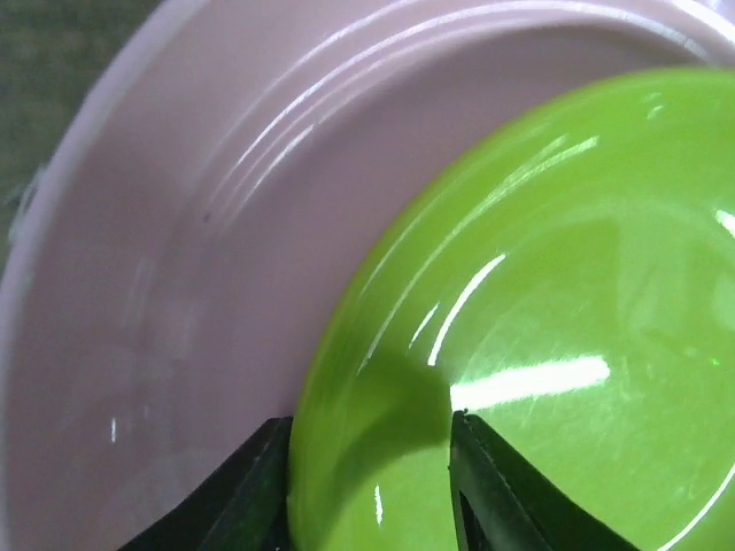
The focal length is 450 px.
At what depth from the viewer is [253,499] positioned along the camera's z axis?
6.4 cm

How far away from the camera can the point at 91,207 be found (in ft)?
0.34

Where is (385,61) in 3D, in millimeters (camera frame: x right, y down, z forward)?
(3, -53, 109)

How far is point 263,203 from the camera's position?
0.359 ft

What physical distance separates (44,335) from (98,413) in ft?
0.08

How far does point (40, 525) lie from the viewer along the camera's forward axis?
4.50 inches

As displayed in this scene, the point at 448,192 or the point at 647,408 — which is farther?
the point at 647,408

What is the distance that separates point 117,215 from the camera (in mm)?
105

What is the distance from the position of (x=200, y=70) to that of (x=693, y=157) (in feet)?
0.38

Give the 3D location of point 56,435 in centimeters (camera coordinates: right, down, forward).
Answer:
(-7.9, 3.9, 11.1)

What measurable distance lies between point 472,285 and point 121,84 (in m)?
0.09

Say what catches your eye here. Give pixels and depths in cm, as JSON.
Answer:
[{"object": "lime green round plate", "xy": [551, 299], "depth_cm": 10.4}]

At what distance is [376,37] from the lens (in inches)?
4.28

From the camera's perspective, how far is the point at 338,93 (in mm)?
109

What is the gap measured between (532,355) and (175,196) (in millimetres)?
93

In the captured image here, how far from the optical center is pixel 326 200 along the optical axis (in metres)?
0.11
